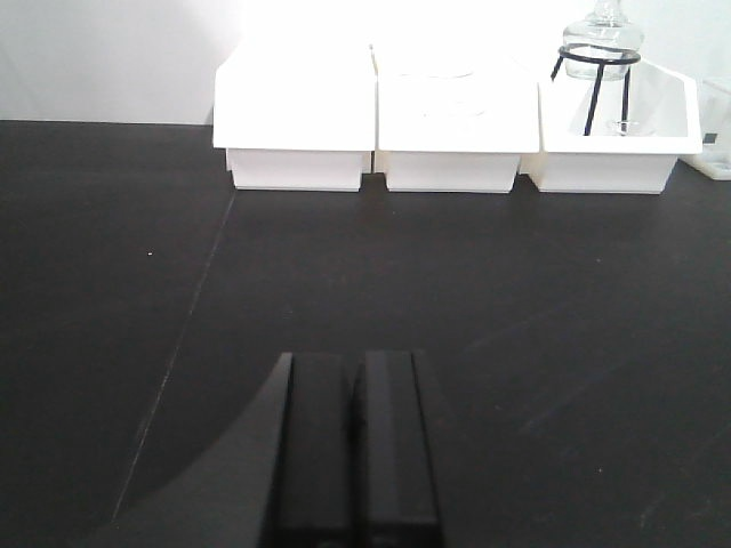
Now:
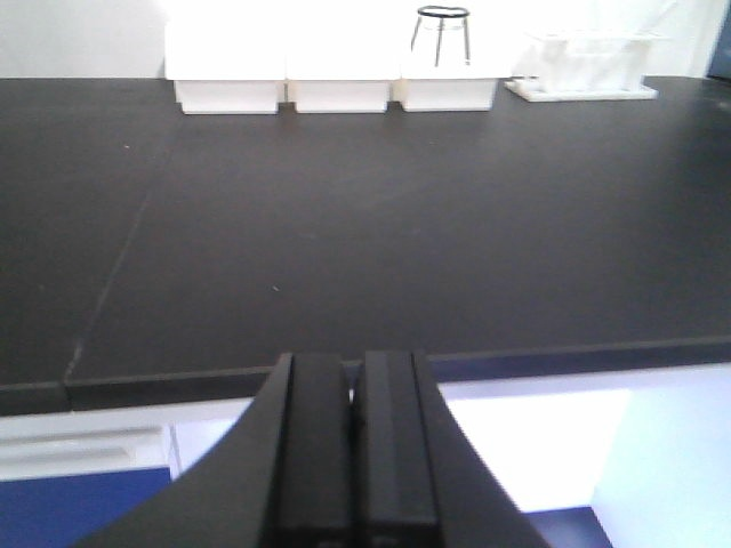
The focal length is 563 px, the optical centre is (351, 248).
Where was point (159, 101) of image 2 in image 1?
[204, 164]
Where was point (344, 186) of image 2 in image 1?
[482, 364]
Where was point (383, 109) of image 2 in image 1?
[508, 188]
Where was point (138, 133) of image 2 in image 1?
[170, 225]
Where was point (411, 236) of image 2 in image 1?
[639, 529]
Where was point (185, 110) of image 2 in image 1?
[238, 184]
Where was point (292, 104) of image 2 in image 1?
[382, 176]
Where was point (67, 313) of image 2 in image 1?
out of view
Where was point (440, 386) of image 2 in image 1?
out of view
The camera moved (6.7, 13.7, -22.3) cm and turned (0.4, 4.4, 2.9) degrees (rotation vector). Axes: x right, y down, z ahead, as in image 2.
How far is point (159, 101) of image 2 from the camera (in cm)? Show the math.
Same point in image 1: (204, 164)
Lens distortion: small
Corrected for the turn = (204, 164) rotated by (-0.4, -4.4, -2.9) degrees = (153, 175)
Parallax in y = 175 - 101 = 74 px
Pixels from centre = 175 - 248 = -73 px
Depth = (focal length * move down - pixels from centre * move ahead) / parallax = (563 * 13.7 - (-73) * (-22.3)) / 74 = (7713.1 - 1627.9) / 74 = 6085.2 / 74 = 82.2 cm
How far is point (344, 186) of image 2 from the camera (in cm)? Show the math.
Same point in image 1: (482, 364)
Lens distortion: small
Corrected for the turn = (482, 364) rotated by (-0.4, -4.4, -2.9) degrees = (443, 361)
Parallax in y = 361 - 186 = 175 px
Pixels from centre = 361 - 248 = 113 px
Depth = (focal length * move down - pixels from centre * move ahead) / parallax = (563 * 13.7 - 113 * (-22.3)) / 175 = (7713.1 - (-2519.9)) / 175 = 10233 / 175 = 58.5 cm
